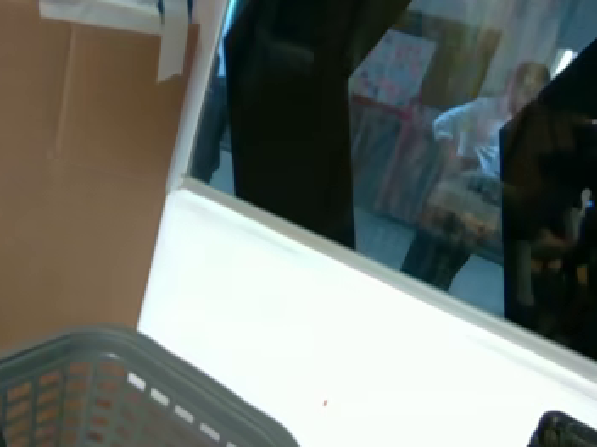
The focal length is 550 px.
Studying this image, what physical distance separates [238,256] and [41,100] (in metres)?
0.348

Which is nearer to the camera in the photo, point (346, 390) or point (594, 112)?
point (594, 112)

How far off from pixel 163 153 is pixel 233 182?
11.2 centimetres

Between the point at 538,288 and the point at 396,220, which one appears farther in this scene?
the point at 396,220

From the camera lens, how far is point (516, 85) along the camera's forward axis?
658 millimetres

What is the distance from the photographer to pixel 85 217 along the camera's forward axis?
70.4 centimetres

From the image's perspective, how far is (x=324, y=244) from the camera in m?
0.775

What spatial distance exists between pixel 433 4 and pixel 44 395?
2.060 feet

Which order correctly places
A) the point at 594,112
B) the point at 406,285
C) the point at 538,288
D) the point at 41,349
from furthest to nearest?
the point at 406,285
the point at 538,288
the point at 594,112
the point at 41,349

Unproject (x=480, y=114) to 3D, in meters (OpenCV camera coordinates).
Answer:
(0.216, -0.130, 0.679)

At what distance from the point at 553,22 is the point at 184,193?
532 mm

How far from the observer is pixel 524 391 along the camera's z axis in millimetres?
663

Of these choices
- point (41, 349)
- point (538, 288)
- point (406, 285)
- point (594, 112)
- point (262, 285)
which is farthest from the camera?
point (262, 285)

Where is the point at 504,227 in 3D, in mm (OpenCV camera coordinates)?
(249, 6, 686)

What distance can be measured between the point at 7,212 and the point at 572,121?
63.9 centimetres

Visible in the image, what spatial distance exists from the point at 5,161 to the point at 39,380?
0.762ft

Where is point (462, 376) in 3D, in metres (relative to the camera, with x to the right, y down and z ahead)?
(0.203, 0.192, 0.692)

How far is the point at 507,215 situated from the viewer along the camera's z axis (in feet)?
2.236

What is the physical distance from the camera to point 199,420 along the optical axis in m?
0.549

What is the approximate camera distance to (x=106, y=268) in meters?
0.776

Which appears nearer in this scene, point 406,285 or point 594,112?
point 594,112

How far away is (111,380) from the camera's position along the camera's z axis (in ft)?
1.926

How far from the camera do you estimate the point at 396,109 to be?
2.362ft
